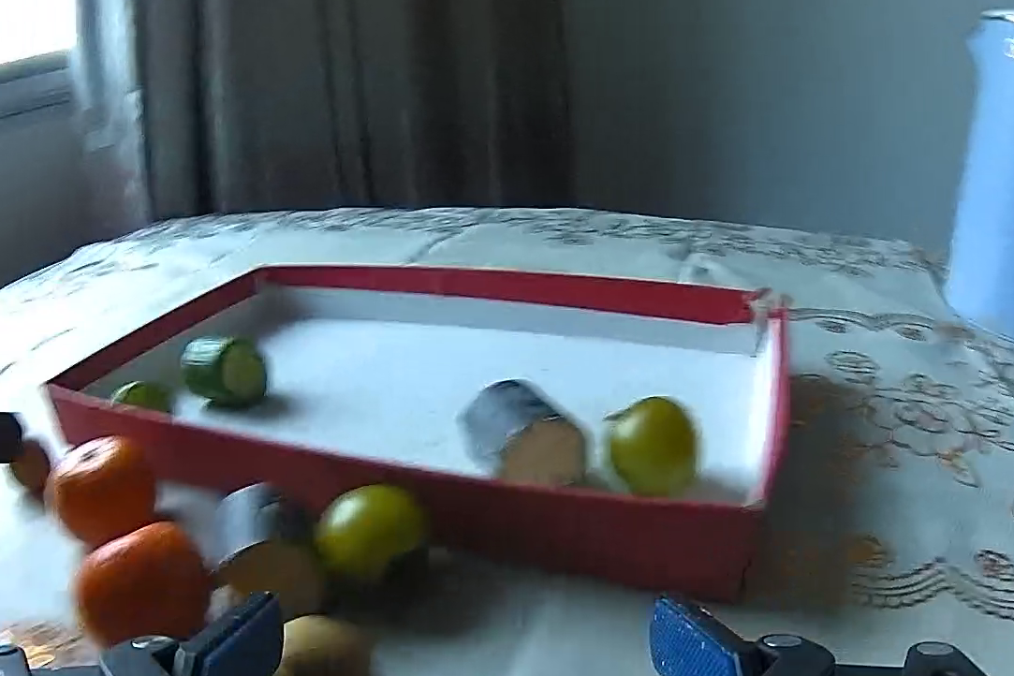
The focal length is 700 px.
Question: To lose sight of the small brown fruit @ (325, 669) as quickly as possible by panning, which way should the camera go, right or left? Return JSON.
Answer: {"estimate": "right"}

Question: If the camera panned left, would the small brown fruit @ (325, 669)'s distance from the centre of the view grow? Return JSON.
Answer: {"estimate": "no"}

